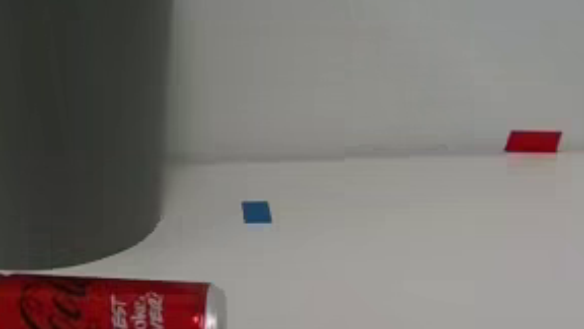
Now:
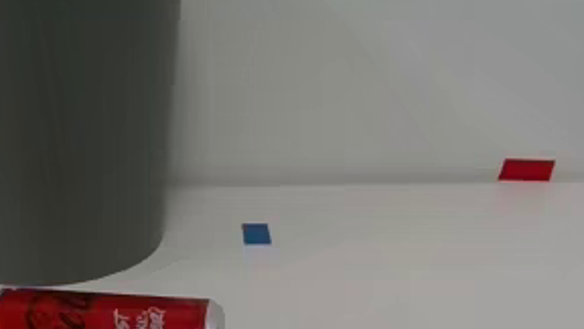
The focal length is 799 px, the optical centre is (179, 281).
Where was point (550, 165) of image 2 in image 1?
[557, 137]
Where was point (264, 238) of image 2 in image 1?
[264, 216]
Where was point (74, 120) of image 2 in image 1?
[66, 97]
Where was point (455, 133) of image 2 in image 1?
[458, 105]
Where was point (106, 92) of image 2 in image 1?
[99, 67]
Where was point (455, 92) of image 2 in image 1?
[458, 63]
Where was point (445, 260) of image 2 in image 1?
[450, 237]
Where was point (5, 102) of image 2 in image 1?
out of view
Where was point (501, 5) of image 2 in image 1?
out of view
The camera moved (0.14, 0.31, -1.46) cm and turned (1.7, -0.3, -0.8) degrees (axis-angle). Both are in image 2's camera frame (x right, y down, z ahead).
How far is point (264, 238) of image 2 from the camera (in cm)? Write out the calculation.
Match in image 1: (264, 216)
Lens distortion: small
Corrected for the turn = (264, 216) rotated by (-1.7, 0.3, 0.8) degrees = (269, 241)
Disparity in x = 269 - 264 = 5 px, too small to triangulate
Depth by eye ≈ 56.2 cm
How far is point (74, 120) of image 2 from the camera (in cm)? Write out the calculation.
Match in image 1: (66, 97)
Lens distortion: small
Corrected for the turn = (66, 97) rotated by (-1.7, 0.3, 0.8) degrees = (73, 120)
Disparity in x = 73 - 74 = -1 px, too small to triangulate
Depth by eye ≈ 45.0 cm
